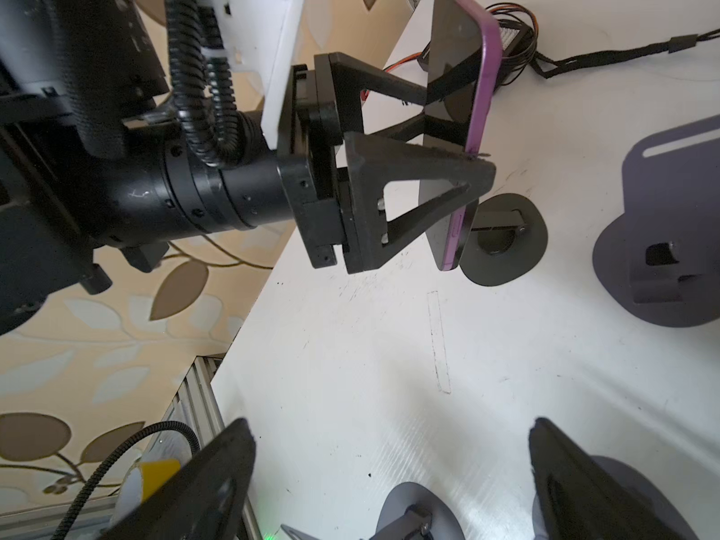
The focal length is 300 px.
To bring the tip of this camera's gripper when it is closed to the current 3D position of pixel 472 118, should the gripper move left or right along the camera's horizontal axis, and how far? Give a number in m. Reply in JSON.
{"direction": "right", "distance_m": 0.042}

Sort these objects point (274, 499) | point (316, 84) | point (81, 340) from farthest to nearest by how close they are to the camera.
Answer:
point (81, 340) > point (274, 499) > point (316, 84)

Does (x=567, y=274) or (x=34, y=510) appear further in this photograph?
(x=34, y=510)

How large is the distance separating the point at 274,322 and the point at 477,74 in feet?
1.379

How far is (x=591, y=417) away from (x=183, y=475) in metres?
0.234

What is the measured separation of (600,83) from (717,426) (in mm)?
258

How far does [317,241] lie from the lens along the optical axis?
15.2 centimetres

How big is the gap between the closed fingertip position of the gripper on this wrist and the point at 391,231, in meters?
0.094

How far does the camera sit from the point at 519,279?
24.7cm

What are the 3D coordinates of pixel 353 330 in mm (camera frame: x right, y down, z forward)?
(-4, 66, 359)

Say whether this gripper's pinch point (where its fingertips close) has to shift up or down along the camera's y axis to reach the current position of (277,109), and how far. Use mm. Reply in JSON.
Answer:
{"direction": "up", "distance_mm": 111}

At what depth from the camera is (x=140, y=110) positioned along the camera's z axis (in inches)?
5.98

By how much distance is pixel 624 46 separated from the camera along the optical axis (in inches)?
9.42

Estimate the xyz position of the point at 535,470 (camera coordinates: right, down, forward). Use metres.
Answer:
(0.052, 0.056, 0.086)

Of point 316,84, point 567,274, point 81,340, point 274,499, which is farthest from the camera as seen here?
point 81,340

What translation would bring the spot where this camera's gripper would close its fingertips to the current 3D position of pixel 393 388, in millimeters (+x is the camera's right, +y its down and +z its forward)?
(25, 62, 206)

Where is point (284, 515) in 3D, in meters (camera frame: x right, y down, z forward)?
(-0.080, 0.252, 0.350)

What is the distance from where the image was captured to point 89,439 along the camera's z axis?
1.807ft

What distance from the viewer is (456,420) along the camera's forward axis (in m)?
0.251

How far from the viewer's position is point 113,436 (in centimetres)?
57.0

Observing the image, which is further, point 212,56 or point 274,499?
point 274,499

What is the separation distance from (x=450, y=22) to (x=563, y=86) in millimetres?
207

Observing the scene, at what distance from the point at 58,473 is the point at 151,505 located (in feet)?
2.283

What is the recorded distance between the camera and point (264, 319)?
0.490 metres

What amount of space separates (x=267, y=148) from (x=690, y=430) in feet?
0.908

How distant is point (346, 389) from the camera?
1.120 ft

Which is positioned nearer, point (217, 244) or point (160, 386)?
point (217, 244)
